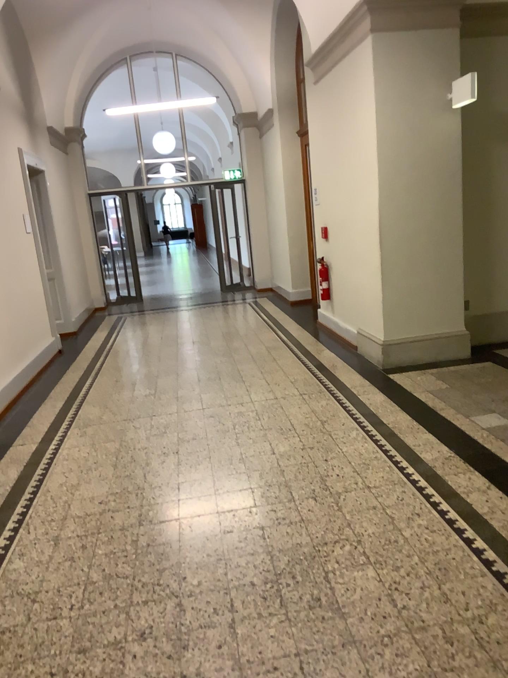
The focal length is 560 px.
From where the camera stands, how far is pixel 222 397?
4.64 meters

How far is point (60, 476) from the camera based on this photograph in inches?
136

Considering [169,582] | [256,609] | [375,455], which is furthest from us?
[375,455]

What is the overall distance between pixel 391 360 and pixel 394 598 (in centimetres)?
298

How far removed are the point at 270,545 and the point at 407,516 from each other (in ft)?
2.21

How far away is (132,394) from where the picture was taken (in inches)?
195

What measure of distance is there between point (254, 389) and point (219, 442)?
1055mm

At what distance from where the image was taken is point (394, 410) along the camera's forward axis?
4031 millimetres

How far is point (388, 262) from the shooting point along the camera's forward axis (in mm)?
4863

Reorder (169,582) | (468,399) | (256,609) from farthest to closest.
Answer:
(468,399) → (169,582) → (256,609)

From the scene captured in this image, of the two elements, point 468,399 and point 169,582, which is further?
point 468,399

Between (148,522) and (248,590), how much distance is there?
2.57 ft

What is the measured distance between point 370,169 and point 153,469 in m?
3.09

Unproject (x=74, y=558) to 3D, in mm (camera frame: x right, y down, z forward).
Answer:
(-835, 1023, 2588)

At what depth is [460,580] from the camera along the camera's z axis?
220cm

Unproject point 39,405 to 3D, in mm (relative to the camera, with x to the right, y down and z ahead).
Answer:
(-1873, 593, 4875)

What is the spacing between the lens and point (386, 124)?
15.6ft

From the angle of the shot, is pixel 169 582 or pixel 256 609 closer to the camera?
pixel 256 609

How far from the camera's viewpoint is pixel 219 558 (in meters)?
2.48

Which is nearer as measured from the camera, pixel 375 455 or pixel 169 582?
pixel 169 582

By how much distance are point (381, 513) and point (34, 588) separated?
1.60m

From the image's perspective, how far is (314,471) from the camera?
3.22 meters

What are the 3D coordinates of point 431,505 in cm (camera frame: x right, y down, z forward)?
(86, 82, 273)
